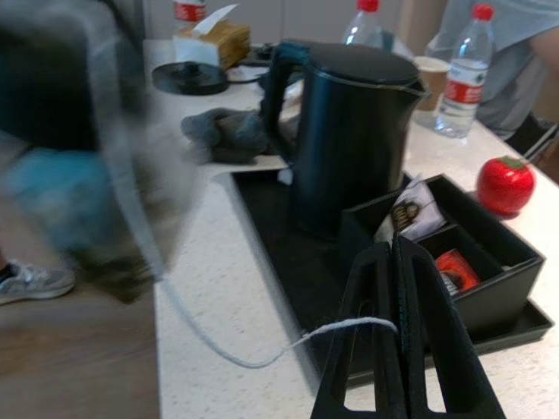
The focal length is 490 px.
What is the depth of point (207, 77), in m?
0.92
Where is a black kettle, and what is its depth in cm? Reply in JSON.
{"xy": [361, 82], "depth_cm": 47.8}
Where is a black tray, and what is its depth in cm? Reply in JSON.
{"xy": [304, 256], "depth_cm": 54.2}
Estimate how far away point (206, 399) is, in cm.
38.3
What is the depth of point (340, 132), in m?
0.51
